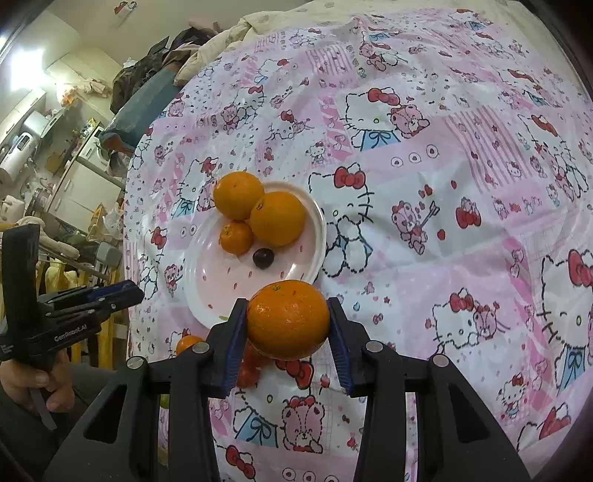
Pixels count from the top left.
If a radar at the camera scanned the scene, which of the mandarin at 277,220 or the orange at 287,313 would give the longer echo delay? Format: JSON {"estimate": "the mandarin"}
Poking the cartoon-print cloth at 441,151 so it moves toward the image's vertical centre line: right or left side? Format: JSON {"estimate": "right"}
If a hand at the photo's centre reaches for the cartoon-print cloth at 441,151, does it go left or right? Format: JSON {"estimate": "right"}
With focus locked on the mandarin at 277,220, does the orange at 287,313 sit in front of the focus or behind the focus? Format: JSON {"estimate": "in front of the focus"}
